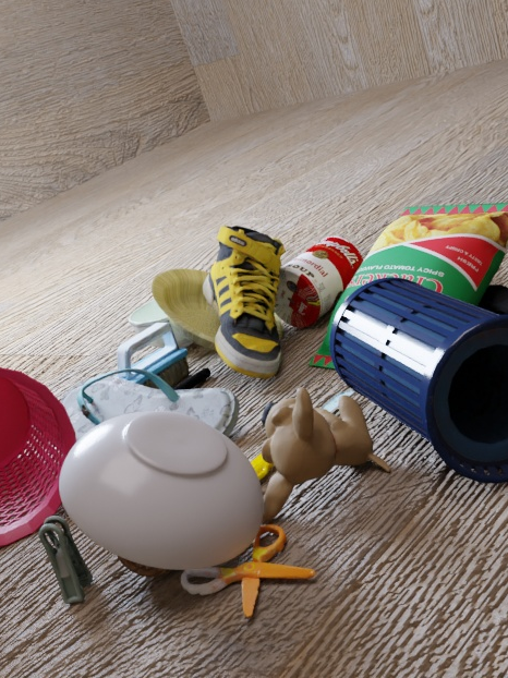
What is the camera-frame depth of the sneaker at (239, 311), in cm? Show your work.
Opposite edges: (244, 228), (242, 374)
Actual span across the view ~ 18.3 cm
Apparent span = sqrt((244 - 242)**2 + (374 - 228)**2) = 146 px
Focal length ~ 1000 px
Distance from the camera = focal length * actual span / apparent span = 1000 * 18.3 / 146 = 125.3 cm
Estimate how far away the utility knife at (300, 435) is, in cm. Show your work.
Opposite edges: (300, 388), (300, 483)
Actual span across the view ~ 9.6 cm
Apparent span = 483 - 388 = 95 px
Distance from the camera = focal length * actual span / apparent span = 1000 * 9.6 / 95 = 101.1 cm
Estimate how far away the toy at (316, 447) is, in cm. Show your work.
Opposite edges: (262, 518), (388, 465)
Actual span across the view ~ 12.4 cm
Apparent span = sqrt((388 - 262)**2 + (518 - 465)**2) = 137 px
Distance from the camera = focal length * actual span / apparent span = 1000 * 12.4 / 137 = 90.5 cm
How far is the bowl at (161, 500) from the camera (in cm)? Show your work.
Opposite edges: (58, 491), (262, 491)
Actual span across the view ~ 17.2 cm
Apparent span = 262 - 58 = 204 px
Distance from the camera = focal length * actual span / apparent span = 1000 * 17.2 / 204 = 84.3 cm
